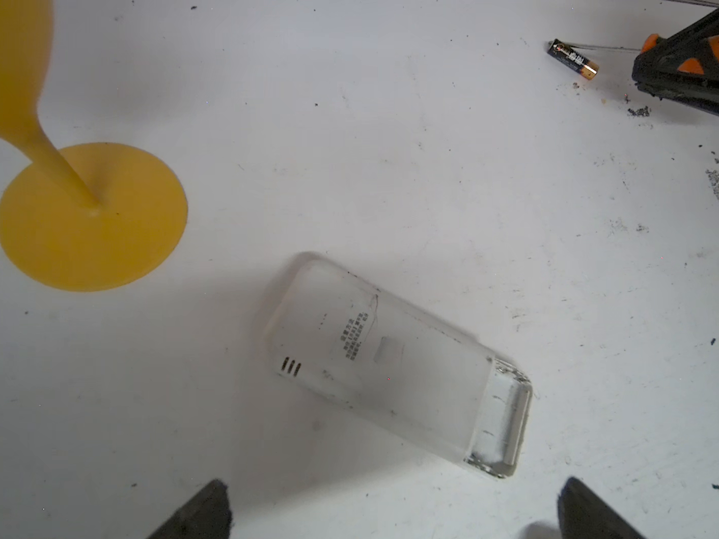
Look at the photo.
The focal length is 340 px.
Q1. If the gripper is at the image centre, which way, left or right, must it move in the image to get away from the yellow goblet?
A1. right

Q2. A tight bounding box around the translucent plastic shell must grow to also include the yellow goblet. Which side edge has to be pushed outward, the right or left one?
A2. left

